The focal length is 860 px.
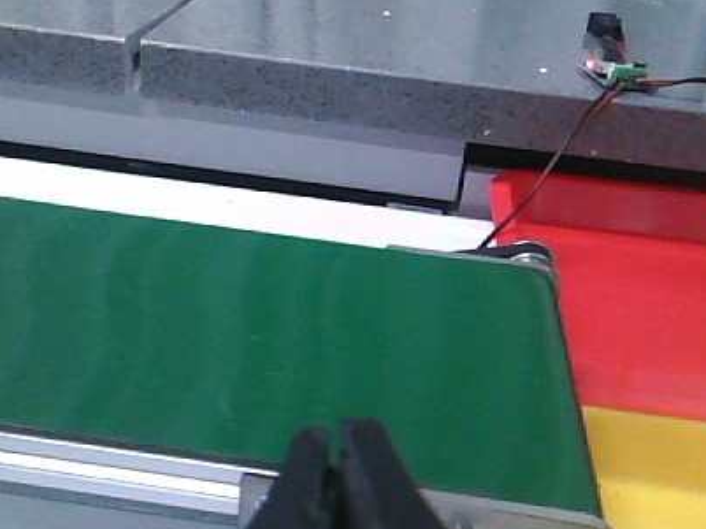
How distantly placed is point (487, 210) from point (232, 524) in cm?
36.3

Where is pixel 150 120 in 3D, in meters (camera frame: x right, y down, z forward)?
(-0.138, -0.098, 0.583)

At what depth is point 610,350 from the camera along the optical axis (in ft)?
1.510

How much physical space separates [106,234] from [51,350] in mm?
87

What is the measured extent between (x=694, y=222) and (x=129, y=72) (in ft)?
1.250

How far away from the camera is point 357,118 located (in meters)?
0.558

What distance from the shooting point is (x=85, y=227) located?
379mm

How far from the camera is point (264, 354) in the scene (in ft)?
1.024

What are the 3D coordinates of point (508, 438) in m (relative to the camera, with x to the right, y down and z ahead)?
(0.051, 0.057, 0.286)

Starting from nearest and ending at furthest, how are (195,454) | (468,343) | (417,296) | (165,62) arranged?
1. (195,454)
2. (468,343)
3. (417,296)
4. (165,62)

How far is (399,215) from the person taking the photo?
587mm

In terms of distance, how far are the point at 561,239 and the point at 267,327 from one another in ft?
0.980

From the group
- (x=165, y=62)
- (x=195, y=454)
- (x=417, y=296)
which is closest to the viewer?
(x=195, y=454)

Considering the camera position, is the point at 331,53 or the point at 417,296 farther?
the point at 331,53

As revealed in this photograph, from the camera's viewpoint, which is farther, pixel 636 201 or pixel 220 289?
pixel 636 201

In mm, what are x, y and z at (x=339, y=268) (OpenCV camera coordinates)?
(-6, 1, 370)

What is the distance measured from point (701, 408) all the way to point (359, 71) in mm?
278

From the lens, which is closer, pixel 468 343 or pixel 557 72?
pixel 468 343

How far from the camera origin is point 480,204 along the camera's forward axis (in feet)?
1.951

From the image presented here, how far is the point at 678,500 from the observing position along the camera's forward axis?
1.202ft

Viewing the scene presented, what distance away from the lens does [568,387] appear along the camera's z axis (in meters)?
0.314

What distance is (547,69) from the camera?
585 mm

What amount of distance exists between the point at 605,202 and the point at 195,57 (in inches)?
11.12
